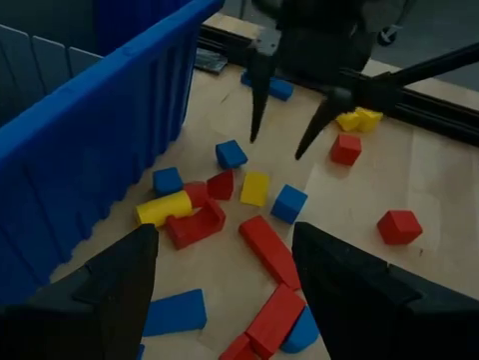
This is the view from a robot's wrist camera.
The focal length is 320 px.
- Split the photo with one vertical cut so the blue block seen at (177, 314) and the red block seen at (262, 240) land in different parts: is the red block seen at (262, 240) in the right or left part?
[a] left
[b] right
- [b] right
- Trimming the image from the top edge downward, which of the red block seen at (262, 240) or the blue block seen at (177, 314) stays visible longer?
[a] the blue block
[b] the red block
- [a] the blue block
- From the camera's view, is the claim 'the blue block seen at (177, 314) is not right of the red block seen at (262, 240)' mistaken?
[a] yes
[b] no
- [b] no
- Sorting by position in the frame with the highest in the image listed first, which of the blue block seen at (177, 314) or the red block seen at (262, 240) comes first?
[a] the red block
[b] the blue block
- [a] the red block
